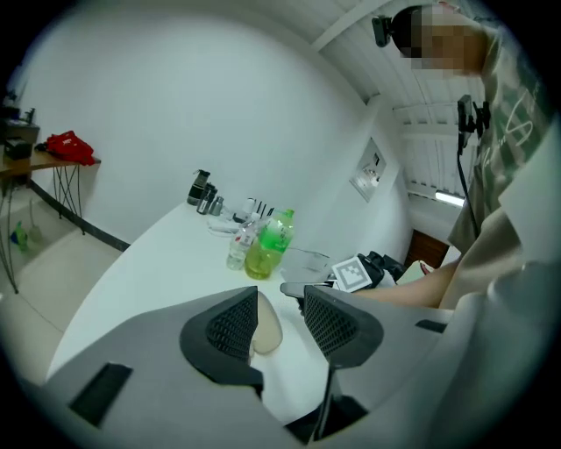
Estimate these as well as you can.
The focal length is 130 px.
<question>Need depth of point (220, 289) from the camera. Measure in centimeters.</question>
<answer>Approximately 36.1 centimeters.</answer>
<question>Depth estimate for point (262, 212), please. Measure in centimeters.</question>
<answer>That's 116.0 centimeters.</answer>
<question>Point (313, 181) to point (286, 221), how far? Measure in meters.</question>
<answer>About 0.951 meters apart.</answer>
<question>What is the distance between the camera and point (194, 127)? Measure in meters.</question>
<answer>It's 0.763 meters away.</answer>
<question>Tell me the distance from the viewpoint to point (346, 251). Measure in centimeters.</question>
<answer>157.2 centimeters.</answer>
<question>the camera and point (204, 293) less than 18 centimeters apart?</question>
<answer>no</answer>
